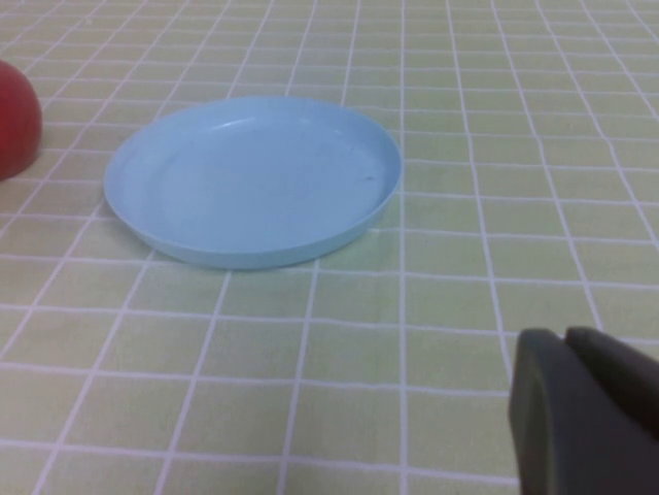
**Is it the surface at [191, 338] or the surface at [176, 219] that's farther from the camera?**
surface at [176, 219]

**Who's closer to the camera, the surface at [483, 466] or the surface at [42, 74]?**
surface at [483, 466]

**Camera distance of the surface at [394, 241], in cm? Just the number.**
38.1

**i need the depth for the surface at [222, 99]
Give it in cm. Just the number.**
53.7

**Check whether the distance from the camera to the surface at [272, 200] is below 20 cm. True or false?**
False

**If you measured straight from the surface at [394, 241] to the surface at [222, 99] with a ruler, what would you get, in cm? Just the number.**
24.0

